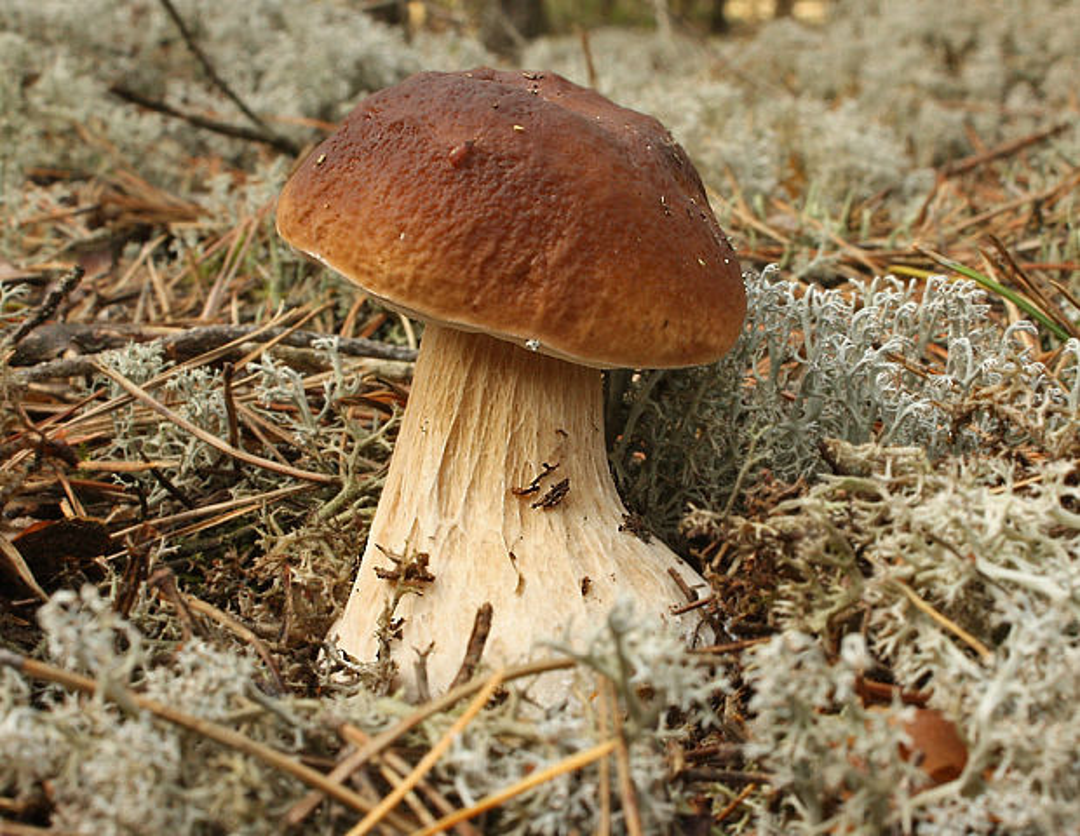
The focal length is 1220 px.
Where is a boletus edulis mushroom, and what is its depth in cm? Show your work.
Position in the image: (513, 350)
Edge pixels: (502, 664), (518, 74)
Apparent size = sqrt((518 - 502)^2 + (664 - 74)^2) = 590 px
Actual size ≈ 13.2 cm
Depth = focal length * actual size / apparent size = 1220 * 13.2 / 590 = 27.3 cm
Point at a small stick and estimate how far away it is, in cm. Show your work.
Position in the image: (410, 725)
Edge pixels: (284, 819), (570, 659)
Apparent size = sqrt((570 - 284)^2 + (819 - 659)^2) = 328 px
Actual size ≈ 6.2 cm
Depth = focal length * actual size / apparent size = 1220 * 6.2 / 328 = 23.1 cm
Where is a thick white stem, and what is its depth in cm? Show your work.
Position in the image: (499, 525)
Edge pixels: (499, 664), (506, 343)
Apparent size = sqrt((506 - 499)^2 + (664 - 343)^2) = 321 px
Actual size ≈ 7.6 cm
Depth = focal length * actual size / apparent size = 1220 * 7.6 / 321 = 28.9 cm
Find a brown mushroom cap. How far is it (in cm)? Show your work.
Position in the image: (521, 218)
Edge pixels: (309, 155), (741, 284)
Apparent size = sqrt((741 - 309)^2 + (284 - 155)^2) = 451 px
Actual size ≈ 9.6 cm
Depth = focal length * actual size / apparent size = 1220 * 9.6 / 451 = 26.0 cm
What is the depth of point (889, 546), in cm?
25.1
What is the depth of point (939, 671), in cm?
23.5
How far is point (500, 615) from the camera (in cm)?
27.3
